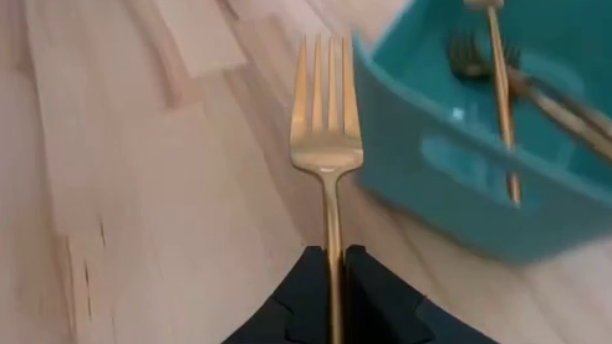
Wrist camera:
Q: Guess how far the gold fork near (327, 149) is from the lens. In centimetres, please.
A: 13.0
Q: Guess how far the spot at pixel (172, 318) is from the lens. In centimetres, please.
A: 17.4
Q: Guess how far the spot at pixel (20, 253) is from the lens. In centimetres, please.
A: 18.7
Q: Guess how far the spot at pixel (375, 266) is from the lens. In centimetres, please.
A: 9.2
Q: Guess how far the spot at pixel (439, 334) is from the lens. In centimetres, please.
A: 6.1
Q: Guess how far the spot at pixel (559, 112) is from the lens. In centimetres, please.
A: 19.0
